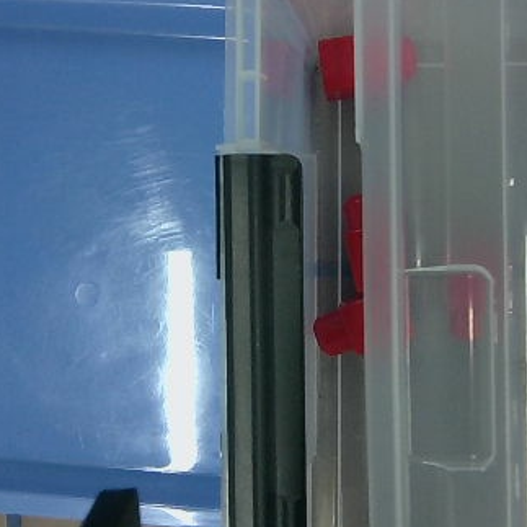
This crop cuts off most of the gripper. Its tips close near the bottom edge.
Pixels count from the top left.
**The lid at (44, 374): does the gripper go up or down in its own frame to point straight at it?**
down

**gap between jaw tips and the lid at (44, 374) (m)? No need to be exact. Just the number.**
0.38

